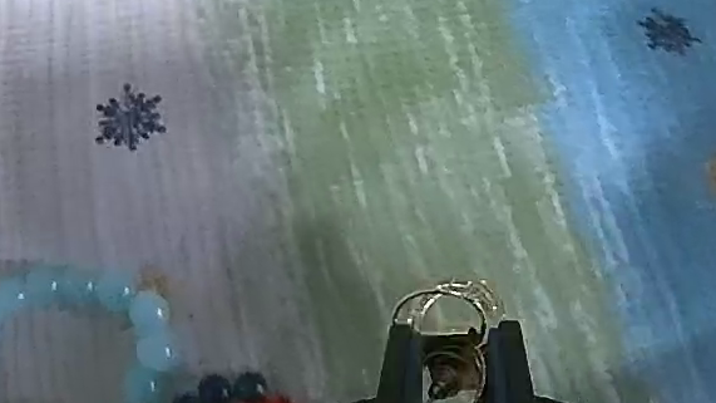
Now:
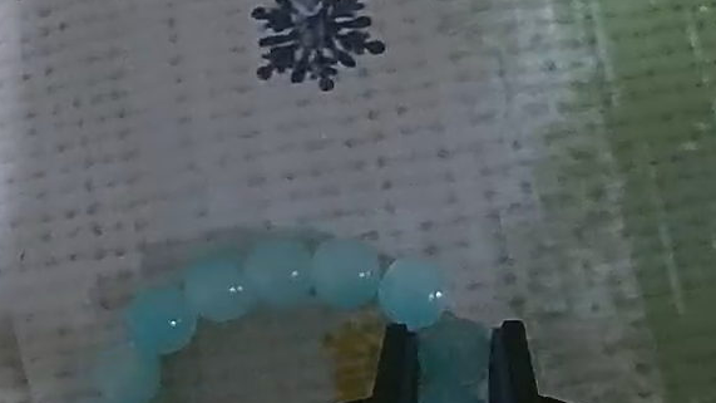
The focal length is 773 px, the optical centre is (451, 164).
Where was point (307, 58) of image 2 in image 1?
[123, 133]
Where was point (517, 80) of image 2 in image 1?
[237, 151]
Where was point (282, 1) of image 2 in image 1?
[112, 102]
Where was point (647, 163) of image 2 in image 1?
[307, 195]
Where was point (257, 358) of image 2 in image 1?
[82, 295]
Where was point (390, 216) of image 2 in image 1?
[161, 219]
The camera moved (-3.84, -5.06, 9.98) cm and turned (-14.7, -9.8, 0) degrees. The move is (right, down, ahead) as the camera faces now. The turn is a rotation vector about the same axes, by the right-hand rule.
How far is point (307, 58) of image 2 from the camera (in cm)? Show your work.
In image 1: (123, 133)
Lens distortion: too large to triangulate
Estimated depth ≈ 13.6 cm
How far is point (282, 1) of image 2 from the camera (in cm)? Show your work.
In image 1: (112, 102)
Lens distortion: too large to triangulate
Estimated depth ≈ 13.8 cm
